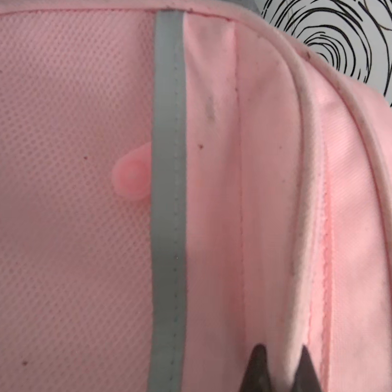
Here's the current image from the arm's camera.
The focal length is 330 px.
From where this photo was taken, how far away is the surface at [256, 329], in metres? Estimated at 0.104 metres.
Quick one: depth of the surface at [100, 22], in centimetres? About 13.2 centimetres.
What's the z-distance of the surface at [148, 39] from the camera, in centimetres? 12.7 centimetres, roughly.
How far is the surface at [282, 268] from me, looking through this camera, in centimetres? Estimated at 9.6 centimetres.
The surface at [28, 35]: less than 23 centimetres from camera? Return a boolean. True
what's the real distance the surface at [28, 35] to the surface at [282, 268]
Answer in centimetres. About 12.0 centimetres, straight-line.
